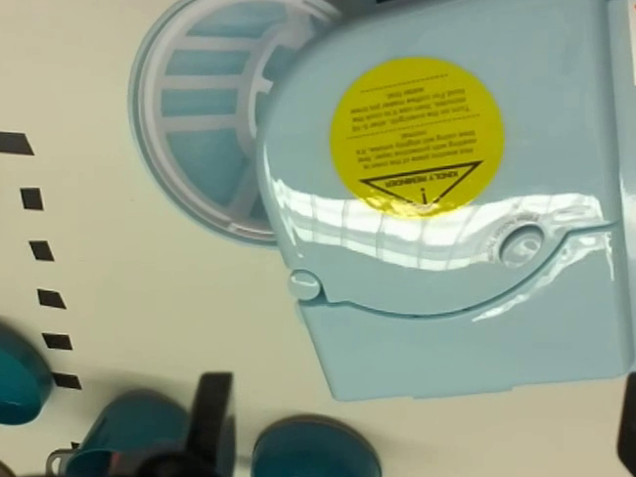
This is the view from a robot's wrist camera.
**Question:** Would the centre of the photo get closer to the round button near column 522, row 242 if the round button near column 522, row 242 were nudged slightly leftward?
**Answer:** yes

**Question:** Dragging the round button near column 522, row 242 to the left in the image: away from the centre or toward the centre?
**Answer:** toward the centre

